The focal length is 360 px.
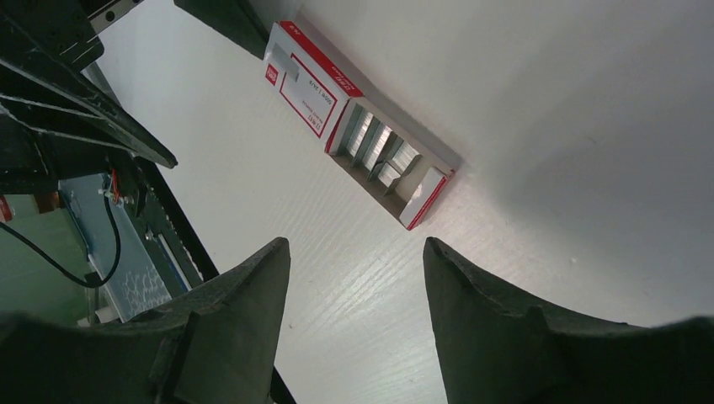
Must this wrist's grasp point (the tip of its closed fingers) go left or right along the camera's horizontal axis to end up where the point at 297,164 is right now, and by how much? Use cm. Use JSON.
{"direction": "left", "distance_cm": 4.0}

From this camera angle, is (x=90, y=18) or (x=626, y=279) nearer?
(x=626, y=279)

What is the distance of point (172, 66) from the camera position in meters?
0.32

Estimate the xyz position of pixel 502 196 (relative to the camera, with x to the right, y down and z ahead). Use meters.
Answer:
(0.061, -0.003, 0.156)

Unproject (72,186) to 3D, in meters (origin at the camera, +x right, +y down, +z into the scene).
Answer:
(-0.586, -0.033, 0.730)

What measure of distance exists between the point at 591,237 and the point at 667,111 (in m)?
0.05

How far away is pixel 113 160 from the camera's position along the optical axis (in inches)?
18.57

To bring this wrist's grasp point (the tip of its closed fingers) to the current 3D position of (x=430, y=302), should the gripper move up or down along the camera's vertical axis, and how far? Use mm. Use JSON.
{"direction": "down", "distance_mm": 20}

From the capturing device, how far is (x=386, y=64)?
6.93 inches

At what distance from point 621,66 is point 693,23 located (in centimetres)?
1.8

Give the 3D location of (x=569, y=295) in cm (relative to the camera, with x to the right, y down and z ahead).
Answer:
(8.6, 3.8, 14.8)

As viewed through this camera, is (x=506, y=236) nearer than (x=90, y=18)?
Yes

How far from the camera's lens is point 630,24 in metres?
0.11

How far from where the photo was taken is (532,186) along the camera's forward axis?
0.15 metres

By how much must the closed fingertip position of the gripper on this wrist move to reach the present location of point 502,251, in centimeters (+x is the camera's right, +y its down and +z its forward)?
(6.6, 0.5, 1.3)

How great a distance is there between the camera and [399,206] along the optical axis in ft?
0.62

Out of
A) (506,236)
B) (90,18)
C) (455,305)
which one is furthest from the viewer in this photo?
(90,18)

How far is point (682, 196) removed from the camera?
0.12 metres

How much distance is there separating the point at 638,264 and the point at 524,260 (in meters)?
0.04

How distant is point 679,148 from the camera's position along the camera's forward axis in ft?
0.37

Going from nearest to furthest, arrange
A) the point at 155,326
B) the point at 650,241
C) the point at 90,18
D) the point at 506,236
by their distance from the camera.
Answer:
the point at 155,326 → the point at 650,241 → the point at 506,236 → the point at 90,18

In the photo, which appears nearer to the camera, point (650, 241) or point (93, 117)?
point (650, 241)

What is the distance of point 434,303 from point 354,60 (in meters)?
0.13

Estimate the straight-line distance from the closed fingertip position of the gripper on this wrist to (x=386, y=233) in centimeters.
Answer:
5.9

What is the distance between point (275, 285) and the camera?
121 millimetres

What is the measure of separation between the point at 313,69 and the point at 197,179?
8.36 inches
